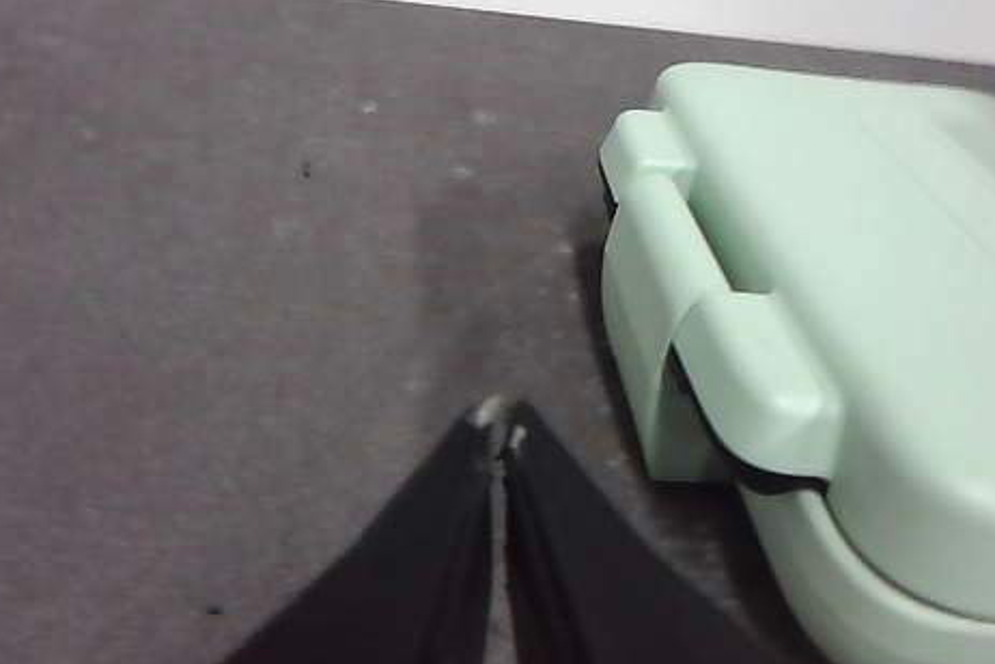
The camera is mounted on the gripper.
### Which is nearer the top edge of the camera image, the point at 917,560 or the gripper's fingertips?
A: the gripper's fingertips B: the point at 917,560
A: the gripper's fingertips

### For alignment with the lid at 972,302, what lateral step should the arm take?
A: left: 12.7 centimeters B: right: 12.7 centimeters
B: right: 12.7 centimeters

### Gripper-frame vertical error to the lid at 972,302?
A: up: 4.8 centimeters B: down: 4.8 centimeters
B: down: 4.8 centimeters

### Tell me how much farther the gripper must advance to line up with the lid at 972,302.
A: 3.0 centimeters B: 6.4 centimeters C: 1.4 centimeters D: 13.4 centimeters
D: 13.4 centimeters

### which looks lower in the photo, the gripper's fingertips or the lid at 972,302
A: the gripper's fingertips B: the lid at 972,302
A: the gripper's fingertips

